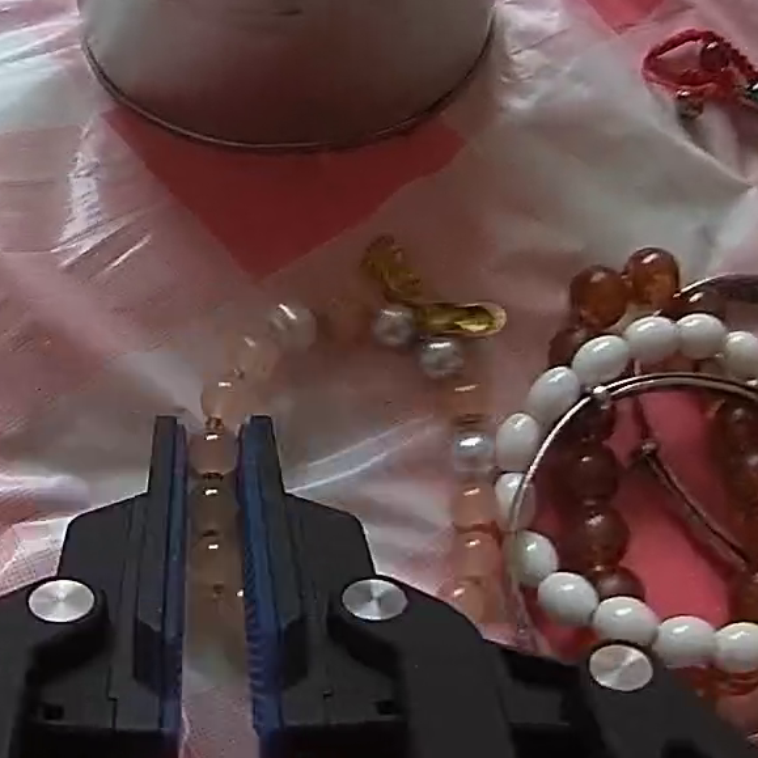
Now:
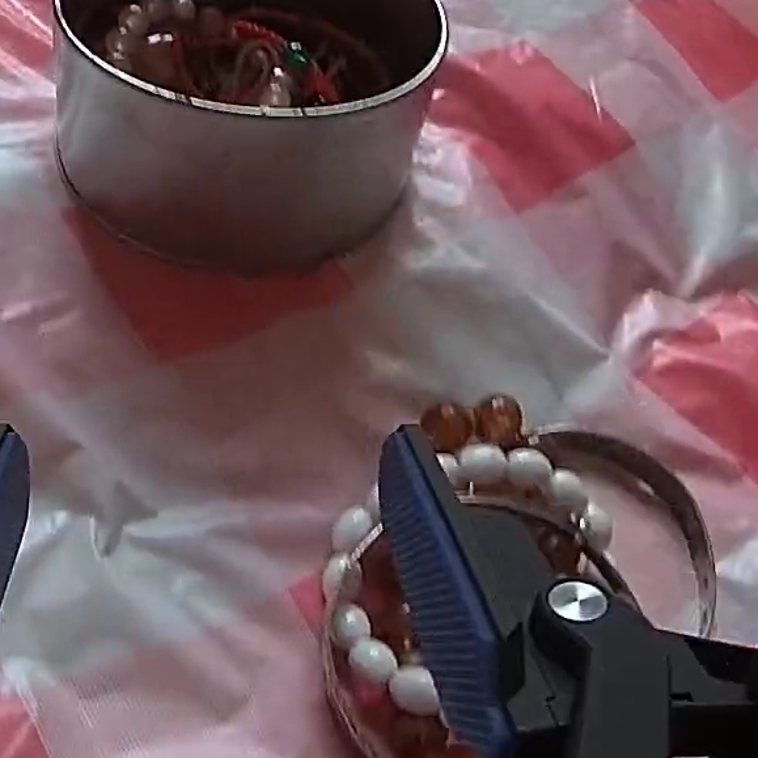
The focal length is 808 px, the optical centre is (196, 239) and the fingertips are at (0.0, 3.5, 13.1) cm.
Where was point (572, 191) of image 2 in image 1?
[672, 4]
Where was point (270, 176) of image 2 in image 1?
[345, 25]
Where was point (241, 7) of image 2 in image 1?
out of view
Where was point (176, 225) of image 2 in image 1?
[245, 107]
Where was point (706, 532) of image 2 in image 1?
out of view
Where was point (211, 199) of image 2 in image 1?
[281, 67]
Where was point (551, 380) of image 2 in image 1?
[698, 220]
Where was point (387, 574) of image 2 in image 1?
[563, 486]
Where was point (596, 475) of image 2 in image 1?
out of view
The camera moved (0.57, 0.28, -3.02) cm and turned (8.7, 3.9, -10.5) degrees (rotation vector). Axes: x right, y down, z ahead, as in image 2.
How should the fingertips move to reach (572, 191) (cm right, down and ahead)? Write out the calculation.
Match in image 1: (672, 4)
Lens distortion: too large to triangulate
Depth ≈ 21.5 cm
Right of the camera ≈ 10.8 cm
Down from the camera ≈ -1.4 cm
Offset = (right, down, depth) - fingertips = (10.8, -1.4, 21.5) - (0.0, 3.5, 13.1) = (10.8, -4.9, 8.4) cm
Is that point where the fingertips would close? no
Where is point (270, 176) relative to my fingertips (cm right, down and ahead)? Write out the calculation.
Match in image 1: (345, 25)
Lens distortion: too large to triangulate
Depth ≈ 17.1 cm
Right of the camera = (x - centre x) · depth / focal length = (270 - 196) · 17.1 / 808 = 1.6 cm
Down from the camera = (y - centre y) · depth / focal length = (176 - 239) · 17.1 / 808 = -1.3 cm
Offset = (right, down, depth) - fingertips = (1.6, -1.3, 17.1) - (0.0, 3.5, 13.1) = (1.6, -4.8, 4.0) cm
Is that point where the fingertips would close? no
